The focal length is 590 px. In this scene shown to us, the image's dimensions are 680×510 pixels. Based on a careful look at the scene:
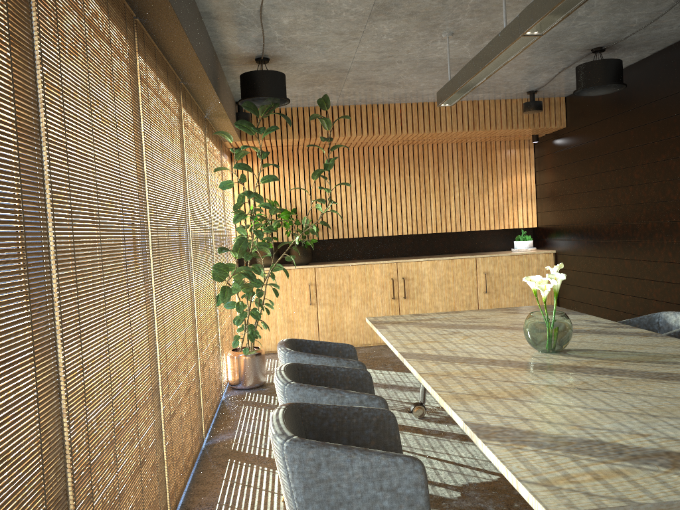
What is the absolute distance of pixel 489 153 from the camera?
9.53 metres

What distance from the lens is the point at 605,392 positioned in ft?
9.09

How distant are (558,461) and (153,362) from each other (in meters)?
2.29

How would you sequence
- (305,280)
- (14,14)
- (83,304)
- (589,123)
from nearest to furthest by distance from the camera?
(14,14) → (83,304) → (589,123) → (305,280)

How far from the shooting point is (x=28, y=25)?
1.96 metres

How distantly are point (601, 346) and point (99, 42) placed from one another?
132 inches

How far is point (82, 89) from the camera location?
2.45 metres

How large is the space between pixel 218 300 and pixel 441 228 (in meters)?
4.42

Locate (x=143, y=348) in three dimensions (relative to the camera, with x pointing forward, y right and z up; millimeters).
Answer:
(3176, -1062, -507)

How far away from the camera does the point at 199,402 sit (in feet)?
16.0

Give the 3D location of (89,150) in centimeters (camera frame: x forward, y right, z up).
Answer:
(250, -106, 44)

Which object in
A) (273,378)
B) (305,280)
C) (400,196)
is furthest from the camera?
(400,196)

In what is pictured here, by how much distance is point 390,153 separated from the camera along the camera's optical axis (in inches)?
370

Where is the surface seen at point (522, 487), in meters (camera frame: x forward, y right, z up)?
(1.84, 0.57, -0.73)

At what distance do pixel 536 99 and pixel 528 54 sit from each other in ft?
7.86

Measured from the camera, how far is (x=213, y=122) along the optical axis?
668 cm

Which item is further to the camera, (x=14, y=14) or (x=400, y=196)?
(x=400, y=196)

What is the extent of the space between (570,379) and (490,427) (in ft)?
2.85

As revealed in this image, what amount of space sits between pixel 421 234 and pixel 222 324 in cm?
410

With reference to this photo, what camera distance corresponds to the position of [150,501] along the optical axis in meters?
3.14

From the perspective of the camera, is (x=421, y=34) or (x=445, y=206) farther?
(x=445, y=206)

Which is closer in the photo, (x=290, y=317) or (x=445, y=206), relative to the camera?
(x=290, y=317)

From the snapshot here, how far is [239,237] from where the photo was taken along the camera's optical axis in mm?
6393
